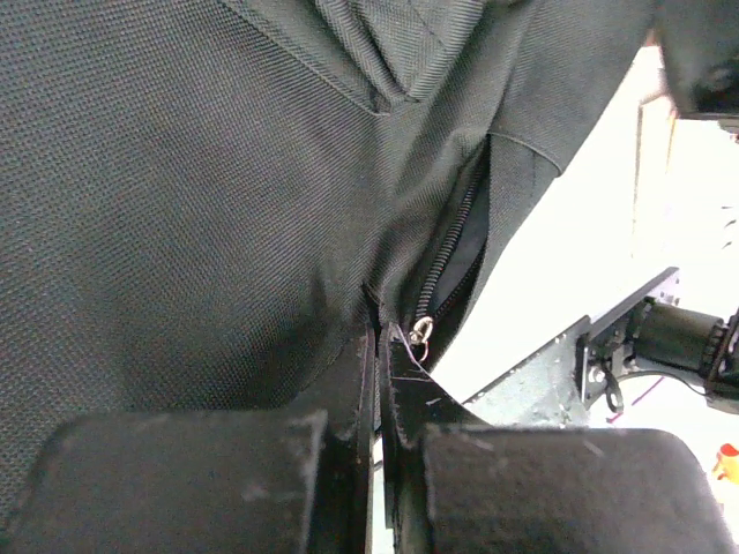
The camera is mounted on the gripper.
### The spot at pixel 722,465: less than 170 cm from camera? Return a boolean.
True

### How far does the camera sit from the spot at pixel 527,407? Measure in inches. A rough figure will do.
13

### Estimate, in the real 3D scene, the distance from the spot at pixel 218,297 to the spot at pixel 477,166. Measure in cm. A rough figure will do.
13

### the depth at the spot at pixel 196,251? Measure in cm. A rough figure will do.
15

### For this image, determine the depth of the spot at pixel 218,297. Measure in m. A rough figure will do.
0.16

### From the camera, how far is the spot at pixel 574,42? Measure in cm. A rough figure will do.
20

